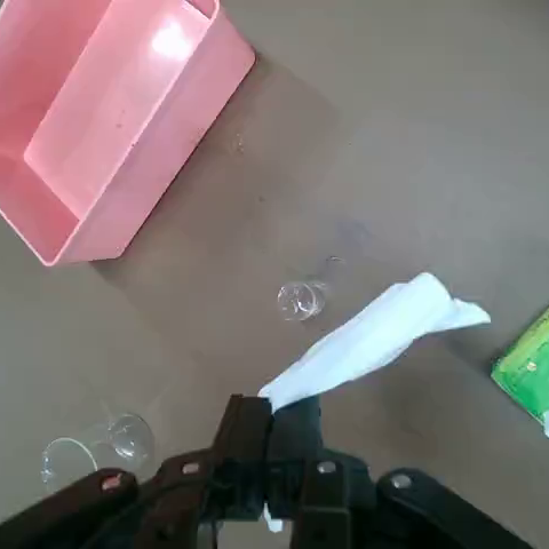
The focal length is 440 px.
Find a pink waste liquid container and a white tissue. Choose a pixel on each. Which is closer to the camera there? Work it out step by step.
Pink waste liquid container: at (86, 102), depth ≈ 57.3 cm
White tissue: at (411, 309), depth ≈ 16.6 cm
Comparison: 16.6 < 57.3
Answer: white tissue
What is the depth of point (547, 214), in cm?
40.2
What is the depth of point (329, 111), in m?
0.47
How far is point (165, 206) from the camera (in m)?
0.54
